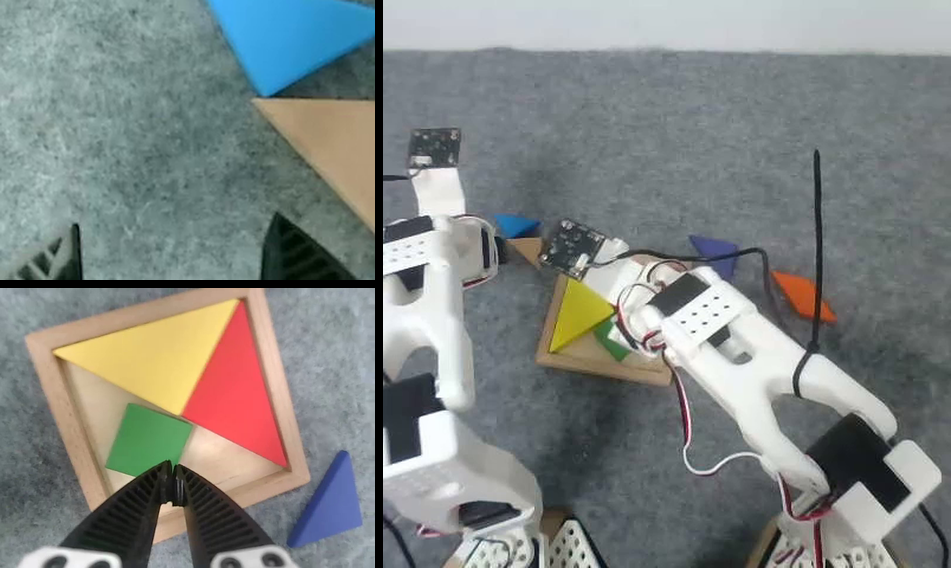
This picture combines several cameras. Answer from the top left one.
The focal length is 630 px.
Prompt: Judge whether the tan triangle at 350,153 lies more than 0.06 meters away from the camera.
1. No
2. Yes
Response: 2. Yes

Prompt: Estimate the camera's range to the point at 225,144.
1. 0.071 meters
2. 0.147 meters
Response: 2. 0.147 meters

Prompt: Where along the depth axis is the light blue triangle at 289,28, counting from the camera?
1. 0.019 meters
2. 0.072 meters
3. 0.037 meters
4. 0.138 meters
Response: 4. 0.138 meters

